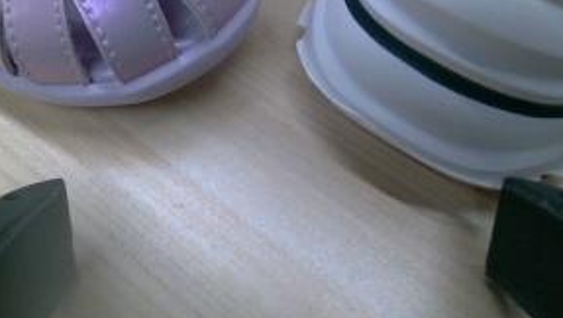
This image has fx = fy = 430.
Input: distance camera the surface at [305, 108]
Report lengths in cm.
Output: 11.8cm
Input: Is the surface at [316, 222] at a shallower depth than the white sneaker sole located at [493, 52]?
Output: no
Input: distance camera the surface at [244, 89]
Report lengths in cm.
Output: 12.0cm
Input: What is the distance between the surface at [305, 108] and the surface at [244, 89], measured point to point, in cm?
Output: 1.8cm
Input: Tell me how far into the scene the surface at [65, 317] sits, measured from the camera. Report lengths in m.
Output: 0.088m
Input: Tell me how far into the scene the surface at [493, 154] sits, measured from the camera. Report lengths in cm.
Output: 9.5cm
